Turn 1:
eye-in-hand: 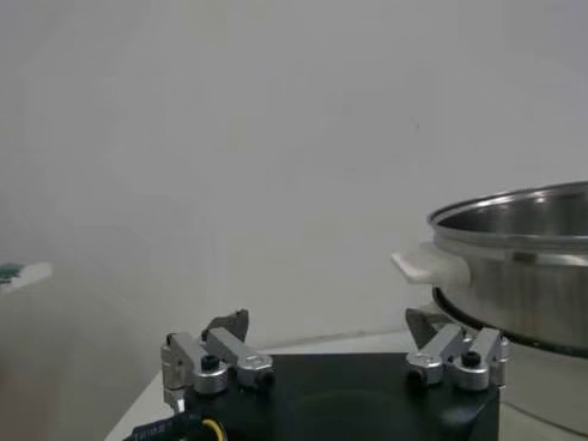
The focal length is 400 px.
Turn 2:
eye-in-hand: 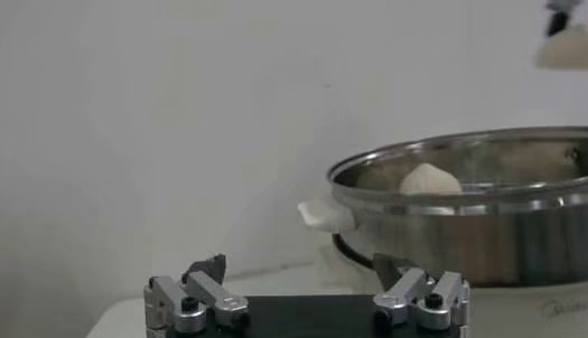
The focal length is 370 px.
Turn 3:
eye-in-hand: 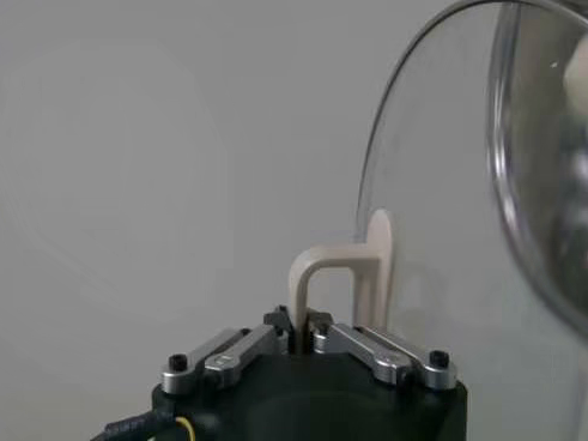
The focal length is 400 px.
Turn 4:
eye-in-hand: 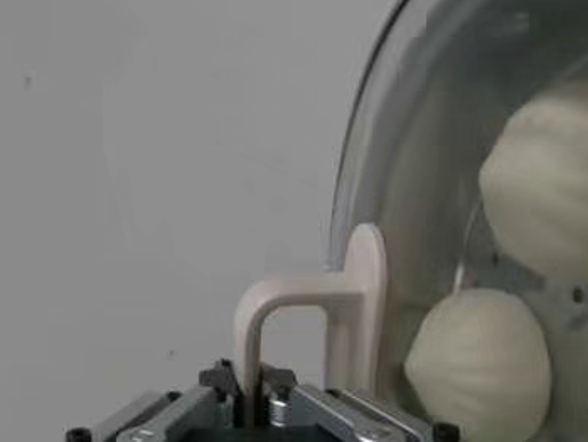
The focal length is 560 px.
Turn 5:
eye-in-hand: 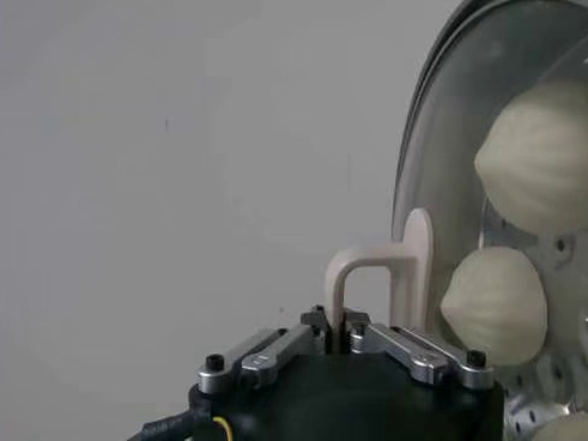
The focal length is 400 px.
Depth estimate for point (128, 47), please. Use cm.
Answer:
46.8 centimeters
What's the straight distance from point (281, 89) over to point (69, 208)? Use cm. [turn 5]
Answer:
29.2 centimeters
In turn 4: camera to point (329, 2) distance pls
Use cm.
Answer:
49.5 centimeters
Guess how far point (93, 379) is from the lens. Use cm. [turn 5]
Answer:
49.6 centimeters
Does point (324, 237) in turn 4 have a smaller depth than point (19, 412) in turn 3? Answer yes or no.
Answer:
yes
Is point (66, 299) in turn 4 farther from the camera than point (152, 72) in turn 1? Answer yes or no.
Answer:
no
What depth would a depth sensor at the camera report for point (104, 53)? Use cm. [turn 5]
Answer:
46.9 centimeters
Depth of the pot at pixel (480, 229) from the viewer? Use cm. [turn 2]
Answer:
26.7 centimeters
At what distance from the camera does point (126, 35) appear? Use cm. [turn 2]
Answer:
61.2 centimeters
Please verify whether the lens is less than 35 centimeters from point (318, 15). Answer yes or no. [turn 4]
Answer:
no
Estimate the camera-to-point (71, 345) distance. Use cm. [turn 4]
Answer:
46.3 centimeters
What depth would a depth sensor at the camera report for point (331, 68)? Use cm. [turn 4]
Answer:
49.9 centimeters
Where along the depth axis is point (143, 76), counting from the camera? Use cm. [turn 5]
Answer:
47.0 centimeters
